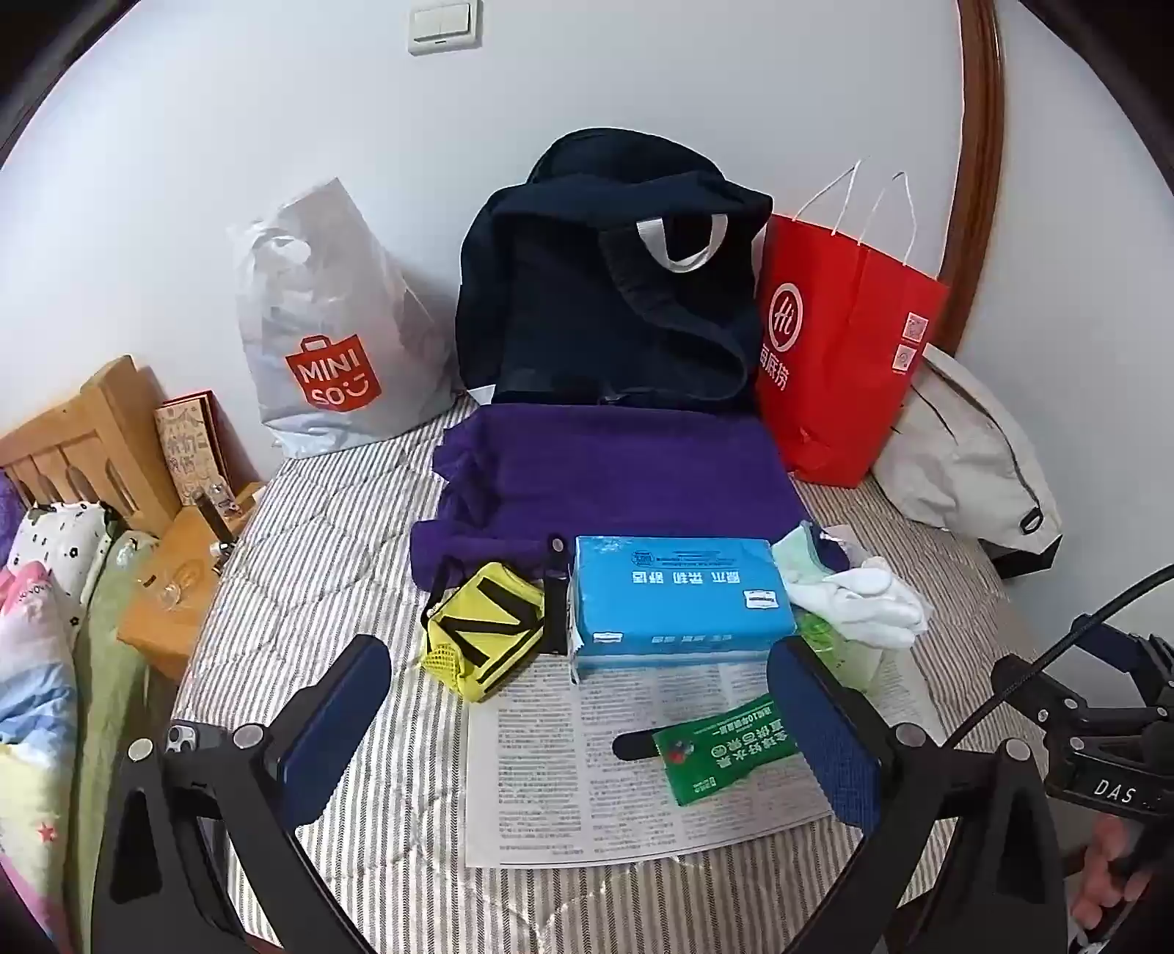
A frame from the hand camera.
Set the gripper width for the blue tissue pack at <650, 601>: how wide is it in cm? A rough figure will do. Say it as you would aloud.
nine centimetres
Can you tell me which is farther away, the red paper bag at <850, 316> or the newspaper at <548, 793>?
the red paper bag
